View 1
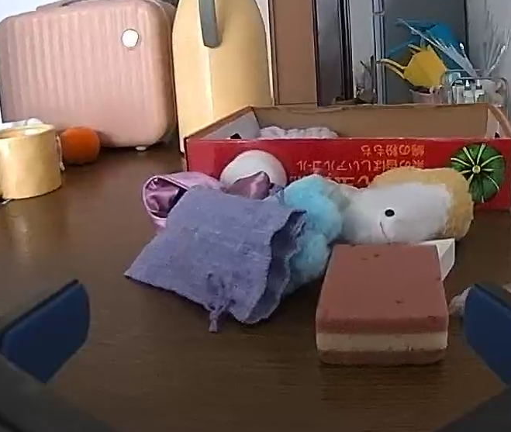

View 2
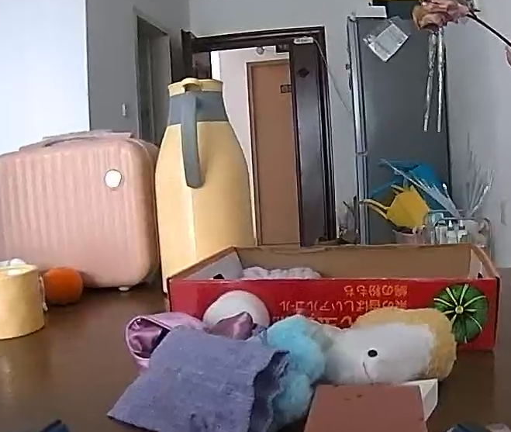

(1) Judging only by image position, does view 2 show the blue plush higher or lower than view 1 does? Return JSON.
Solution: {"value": "lower"}
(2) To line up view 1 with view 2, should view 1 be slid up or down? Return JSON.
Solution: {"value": "down"}
